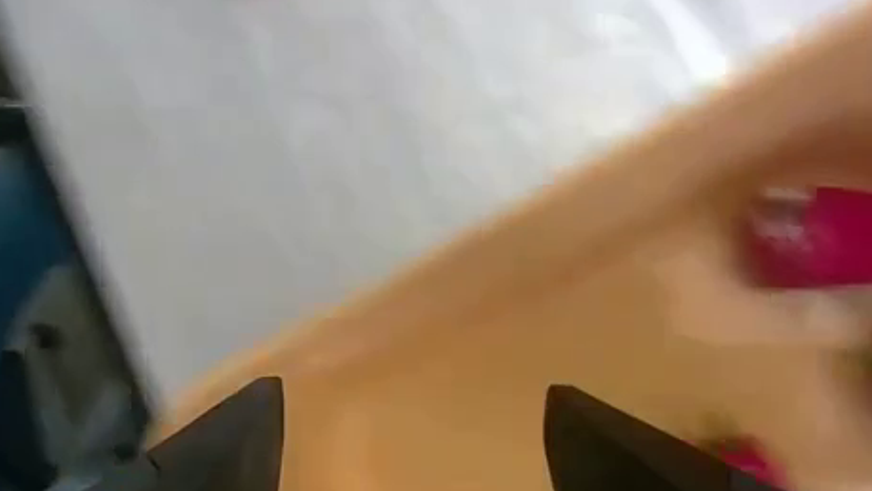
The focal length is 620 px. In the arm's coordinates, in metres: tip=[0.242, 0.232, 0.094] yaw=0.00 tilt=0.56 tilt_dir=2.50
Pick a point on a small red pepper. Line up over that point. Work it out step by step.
Small red pepper: at (831, 236)
Going straight down, the gripper lands at: (530, 347)
Error right in the picture ≈ 0.072 m
Error up in the picture ≈ 0.031 m
Picture right, in the arm's axes = (cos(yaw), sin(yaw)) = (cos(0.00), sin(0.00)) = (1.000, 0.000)
Picture up, in the arm's axes = (-sin(yaw), cos(yaw)) = (0.000, 1.000)
Move = error right * picture right + error up * picture up = 0.072 * (1.000, 0.000) + 0.031 * (0.000, 1.000) = (0.072, 0.031) m
Target = tip + move = (0.242, 0.232) + (0.072, 0.031) = (0.314, 0.263) m
Distance to move = sqrt(0.072^2 + 0.031^2) = 0.078 m
Lined up to begin with (within 0.02 m)? 0.078 >= 0.02, so no
